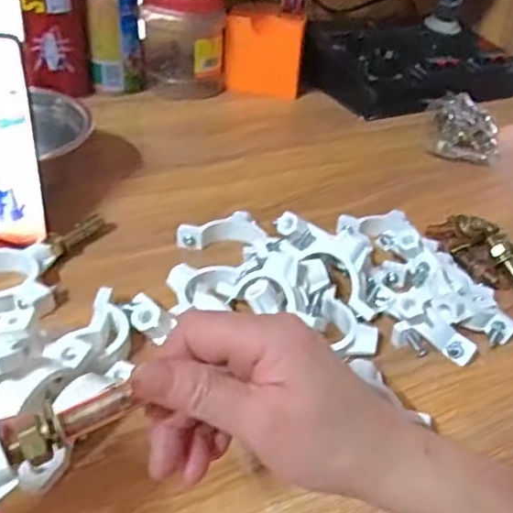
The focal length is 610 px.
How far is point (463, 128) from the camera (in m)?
0.727
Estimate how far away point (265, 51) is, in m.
0.777
